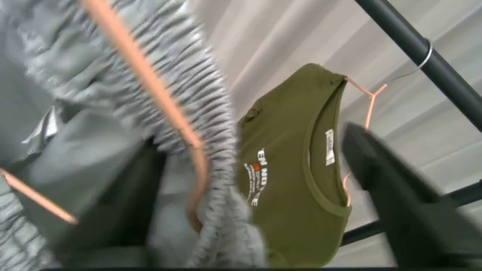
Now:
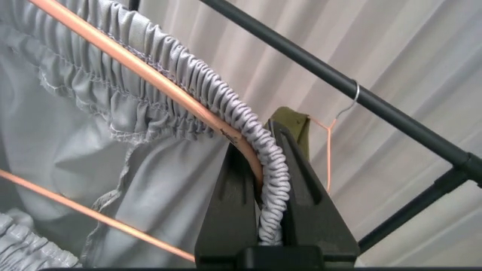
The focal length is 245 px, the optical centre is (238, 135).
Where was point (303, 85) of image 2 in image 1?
[325, 49]
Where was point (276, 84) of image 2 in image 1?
[296, 42]
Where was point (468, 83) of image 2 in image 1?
out of view
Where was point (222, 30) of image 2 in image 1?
out of view
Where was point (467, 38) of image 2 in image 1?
out of view
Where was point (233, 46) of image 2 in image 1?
out of view
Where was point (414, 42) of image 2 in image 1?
[467, 22]
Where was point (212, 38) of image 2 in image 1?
out of view
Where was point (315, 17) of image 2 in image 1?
out of view
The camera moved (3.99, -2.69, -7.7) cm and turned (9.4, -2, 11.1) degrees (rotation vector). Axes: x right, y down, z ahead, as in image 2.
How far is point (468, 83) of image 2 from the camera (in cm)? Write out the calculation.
In image 1: out of view, so can't triangulate
Depth by eye ≈ 82.1 cm
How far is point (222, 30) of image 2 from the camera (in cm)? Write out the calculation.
In image 1: out of view, so can't triangulate
Depth by eye ≈ 125.1 cm
